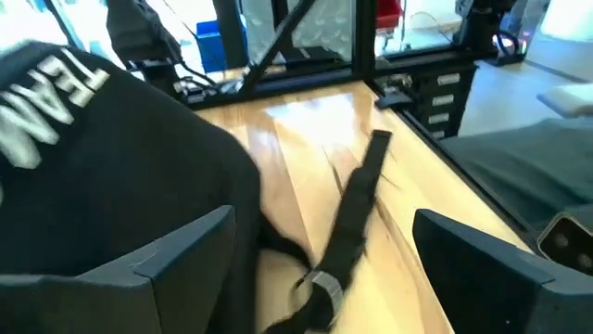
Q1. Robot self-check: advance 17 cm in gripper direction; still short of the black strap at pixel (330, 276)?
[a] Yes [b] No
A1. [b] No

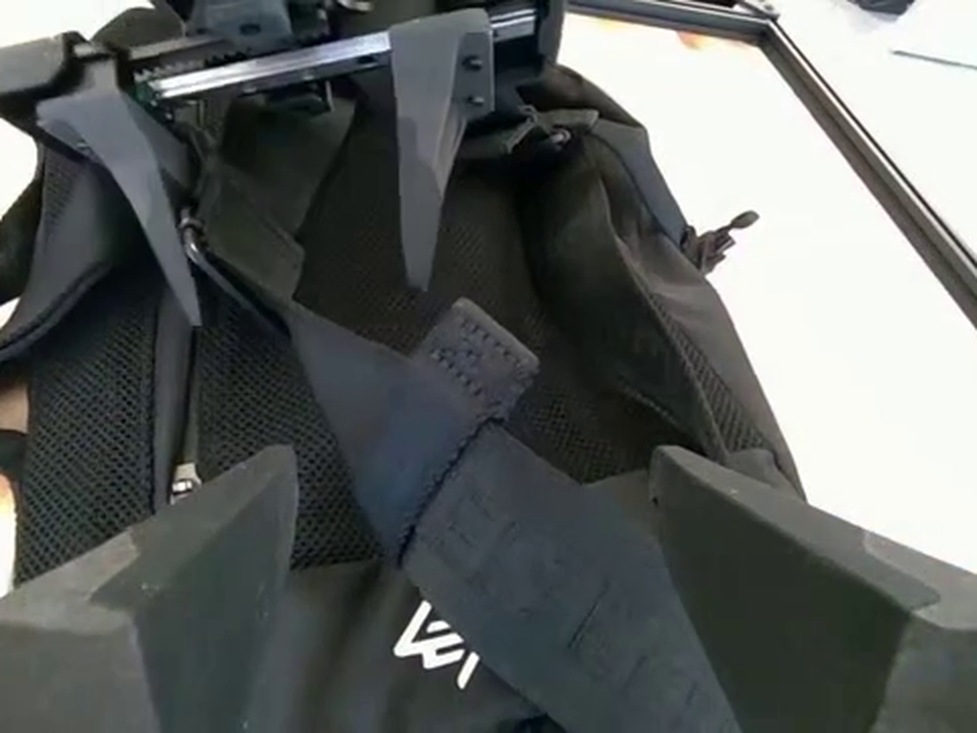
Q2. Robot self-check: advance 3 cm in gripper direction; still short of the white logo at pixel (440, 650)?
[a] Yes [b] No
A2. [a] Yes

